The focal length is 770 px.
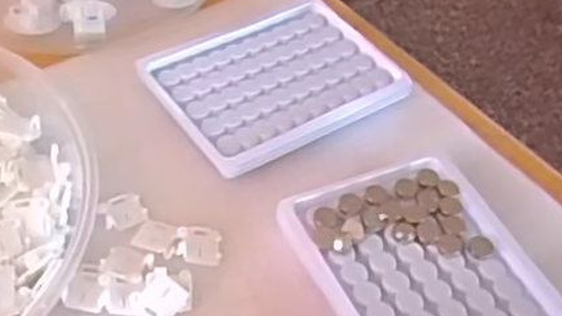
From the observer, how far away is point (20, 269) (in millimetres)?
330

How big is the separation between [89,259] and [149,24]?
186 mm

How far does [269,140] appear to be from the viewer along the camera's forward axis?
409mm

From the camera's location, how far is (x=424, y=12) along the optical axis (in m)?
1.72

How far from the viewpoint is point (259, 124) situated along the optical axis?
1.365 feet

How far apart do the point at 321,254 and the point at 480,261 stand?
0.250 ft

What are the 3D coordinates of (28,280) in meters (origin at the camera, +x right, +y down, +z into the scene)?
(-0.109, 0.053, 0.328)

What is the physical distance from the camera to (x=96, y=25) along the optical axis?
0.46 meters

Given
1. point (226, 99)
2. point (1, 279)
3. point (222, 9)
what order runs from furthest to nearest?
point (222, 9) → point (226, 99) → point (1, 279)

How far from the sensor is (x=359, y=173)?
404mm

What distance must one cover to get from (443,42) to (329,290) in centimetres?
139.0

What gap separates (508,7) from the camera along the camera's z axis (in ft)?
6.00

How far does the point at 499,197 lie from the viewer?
0.40 metres

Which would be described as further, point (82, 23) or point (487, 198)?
point (82, 23)

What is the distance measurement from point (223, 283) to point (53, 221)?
0.08 meters

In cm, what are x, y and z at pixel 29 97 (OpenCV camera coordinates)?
(-12.9, -3.1, 39.2)

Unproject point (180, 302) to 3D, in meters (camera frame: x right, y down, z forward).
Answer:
(-0.046, 0.065, 0.347)

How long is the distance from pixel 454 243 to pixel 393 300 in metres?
0.04

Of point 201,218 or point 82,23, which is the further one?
point 82,23

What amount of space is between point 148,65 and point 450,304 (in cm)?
21.3

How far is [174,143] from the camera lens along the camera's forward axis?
0.41 m

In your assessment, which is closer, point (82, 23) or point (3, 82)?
point (3, 82)

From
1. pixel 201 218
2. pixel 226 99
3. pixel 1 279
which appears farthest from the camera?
pixel 226 99
